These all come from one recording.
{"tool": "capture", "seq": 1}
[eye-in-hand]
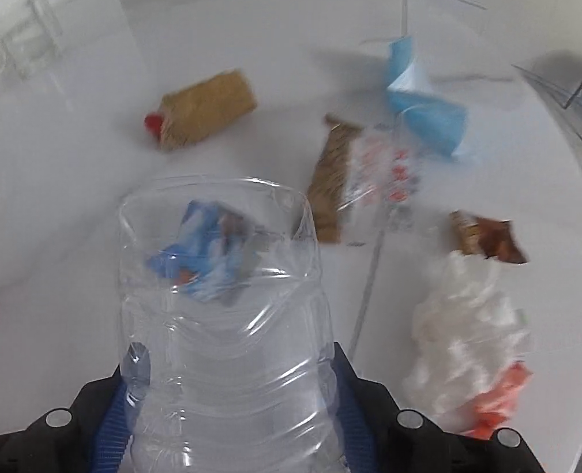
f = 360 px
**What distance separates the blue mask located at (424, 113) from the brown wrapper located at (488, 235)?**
11.5 cm.

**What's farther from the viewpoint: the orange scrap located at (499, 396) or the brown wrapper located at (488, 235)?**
The brown wrapper.

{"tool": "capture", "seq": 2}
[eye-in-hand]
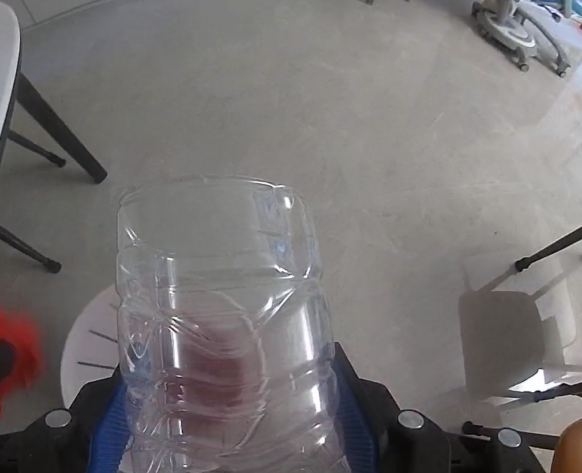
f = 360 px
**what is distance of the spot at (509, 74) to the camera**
138.3 cm.

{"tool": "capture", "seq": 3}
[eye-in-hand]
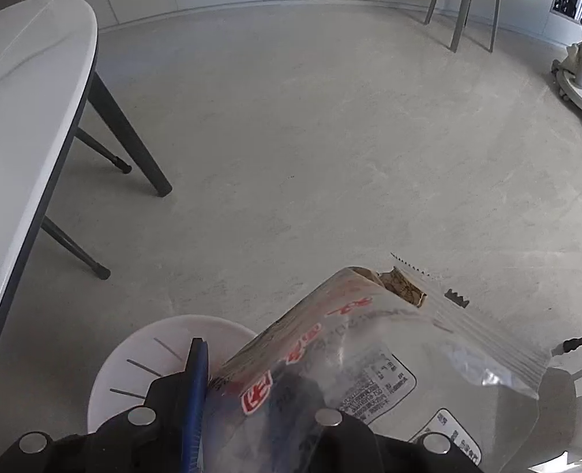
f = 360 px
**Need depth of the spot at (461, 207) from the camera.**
103.6 cm.

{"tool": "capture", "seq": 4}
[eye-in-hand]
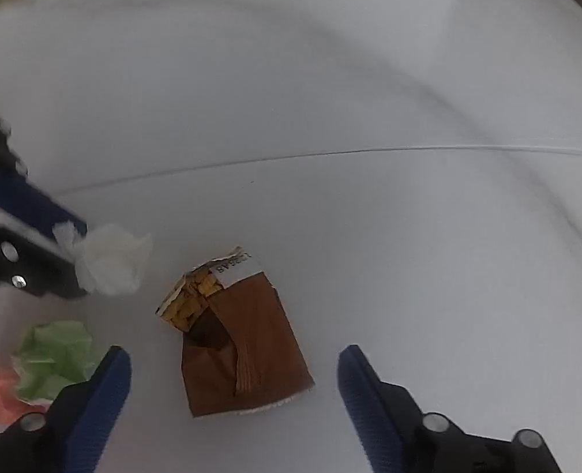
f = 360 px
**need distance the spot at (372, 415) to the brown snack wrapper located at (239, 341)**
6.3 cm.

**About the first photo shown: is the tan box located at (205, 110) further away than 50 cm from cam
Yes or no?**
No.

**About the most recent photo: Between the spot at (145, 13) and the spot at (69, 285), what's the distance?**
25.9 cm.

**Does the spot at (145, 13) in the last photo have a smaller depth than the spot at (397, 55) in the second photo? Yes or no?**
Yes.

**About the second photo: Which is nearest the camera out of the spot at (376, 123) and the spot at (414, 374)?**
The spot at (414, 374).

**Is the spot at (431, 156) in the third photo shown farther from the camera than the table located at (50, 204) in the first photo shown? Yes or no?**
Yes.

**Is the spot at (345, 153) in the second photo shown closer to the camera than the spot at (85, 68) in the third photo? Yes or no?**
No.

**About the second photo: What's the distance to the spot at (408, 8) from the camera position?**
152.4 cm.

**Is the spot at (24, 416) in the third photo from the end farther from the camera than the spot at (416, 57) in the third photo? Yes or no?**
No.

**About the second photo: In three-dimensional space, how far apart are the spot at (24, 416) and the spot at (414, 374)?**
109.7 cm.

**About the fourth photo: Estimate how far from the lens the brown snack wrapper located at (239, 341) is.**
13.1 cm.

